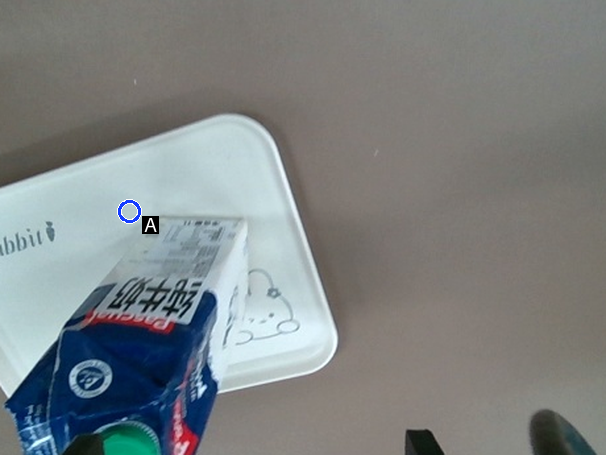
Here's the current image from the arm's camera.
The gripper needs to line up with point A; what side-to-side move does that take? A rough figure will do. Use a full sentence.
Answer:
The lateral offset of point A from the gripper fingertips is 11 centimetres left.
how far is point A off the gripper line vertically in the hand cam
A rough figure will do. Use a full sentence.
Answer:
In the eye-in-hand camera, the up/down gap between the gripper's aim and point A is 7 centimetres up.
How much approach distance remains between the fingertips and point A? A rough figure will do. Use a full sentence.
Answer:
Projected onto the approach axis, the distance from the fingertips to point A comes to 23 centimetres.
